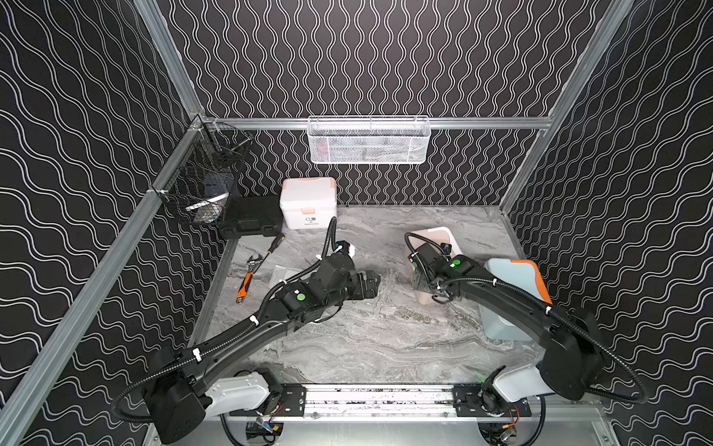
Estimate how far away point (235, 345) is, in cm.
45.1
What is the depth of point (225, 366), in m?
0.440
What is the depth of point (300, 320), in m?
0.529
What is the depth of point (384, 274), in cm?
102.0
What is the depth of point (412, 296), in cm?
95.2
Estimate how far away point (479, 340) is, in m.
0.869
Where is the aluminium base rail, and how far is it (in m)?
(294, 401), 0.756 m
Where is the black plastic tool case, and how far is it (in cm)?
(241, 218), 110.6 cm
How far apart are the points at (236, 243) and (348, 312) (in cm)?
54.0
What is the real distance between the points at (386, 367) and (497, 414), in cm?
29.7
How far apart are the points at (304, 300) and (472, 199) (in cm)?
97.4
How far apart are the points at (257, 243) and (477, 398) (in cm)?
90.5
